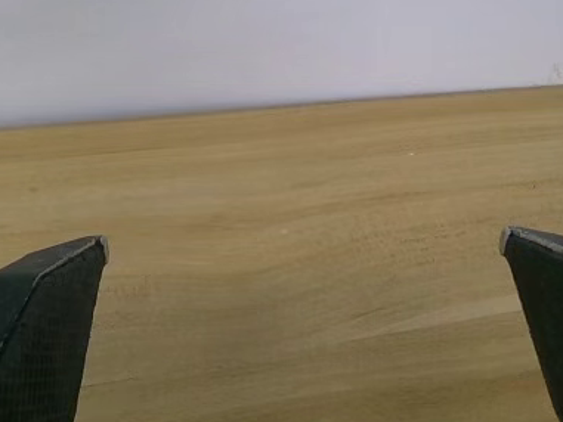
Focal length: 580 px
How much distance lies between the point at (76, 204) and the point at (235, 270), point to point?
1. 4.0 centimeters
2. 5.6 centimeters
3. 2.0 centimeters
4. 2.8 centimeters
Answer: 2
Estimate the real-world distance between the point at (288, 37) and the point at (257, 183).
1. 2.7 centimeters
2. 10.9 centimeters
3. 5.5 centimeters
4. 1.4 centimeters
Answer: 3
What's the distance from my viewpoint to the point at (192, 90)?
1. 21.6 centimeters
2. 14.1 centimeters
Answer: 1
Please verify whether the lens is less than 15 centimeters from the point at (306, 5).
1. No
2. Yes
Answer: 1
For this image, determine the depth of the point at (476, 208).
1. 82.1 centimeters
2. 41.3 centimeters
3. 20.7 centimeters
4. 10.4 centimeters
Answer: 3
